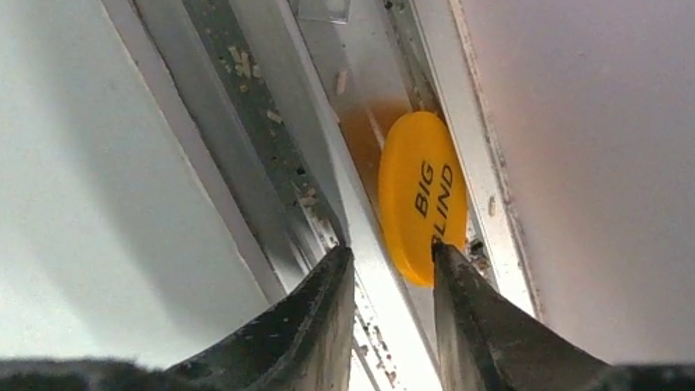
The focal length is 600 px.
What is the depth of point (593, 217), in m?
0.19
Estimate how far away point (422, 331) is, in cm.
17.0
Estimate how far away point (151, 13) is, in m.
0.12
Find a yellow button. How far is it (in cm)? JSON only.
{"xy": [422, 180], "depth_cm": 16.3}
